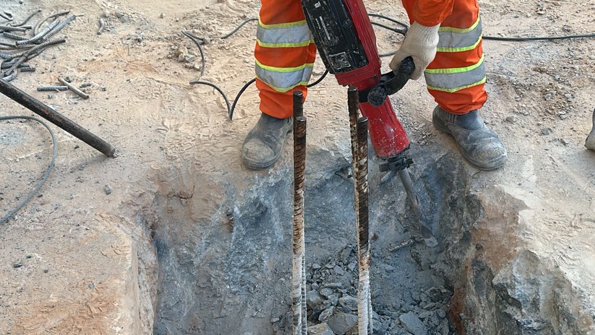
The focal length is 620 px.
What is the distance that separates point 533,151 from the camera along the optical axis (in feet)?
10.1

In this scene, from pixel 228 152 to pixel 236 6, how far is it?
1.60 meters

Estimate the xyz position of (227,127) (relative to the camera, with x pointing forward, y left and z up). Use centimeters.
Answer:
(330, 38, 21)

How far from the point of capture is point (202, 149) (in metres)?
3.17

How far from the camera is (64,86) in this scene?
3.52 meters

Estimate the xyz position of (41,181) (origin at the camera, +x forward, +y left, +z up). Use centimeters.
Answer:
(288, 121, -6)

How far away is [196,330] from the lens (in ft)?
10.3

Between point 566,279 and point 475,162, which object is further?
point 475,162

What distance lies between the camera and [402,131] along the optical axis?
9.14ft

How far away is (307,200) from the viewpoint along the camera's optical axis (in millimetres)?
3256

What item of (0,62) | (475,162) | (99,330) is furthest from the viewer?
(0,62)

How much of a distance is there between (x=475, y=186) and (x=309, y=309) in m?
1.04

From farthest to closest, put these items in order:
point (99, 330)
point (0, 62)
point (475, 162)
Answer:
point (0, 62), point (475, 162), point (99, 330)

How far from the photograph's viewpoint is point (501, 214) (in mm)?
2835

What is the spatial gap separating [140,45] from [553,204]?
8.59 feet

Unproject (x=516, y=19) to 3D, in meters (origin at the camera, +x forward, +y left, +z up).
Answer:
(4.07, -1.43, 0.97)

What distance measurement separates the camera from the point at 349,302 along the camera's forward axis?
319 cm

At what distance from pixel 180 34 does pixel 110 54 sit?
483 mm

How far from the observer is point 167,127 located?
327 centimetres

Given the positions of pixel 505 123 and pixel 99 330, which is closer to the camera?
pixel 99 330

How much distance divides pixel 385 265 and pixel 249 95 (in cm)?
121

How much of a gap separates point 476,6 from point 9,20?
3088 mm
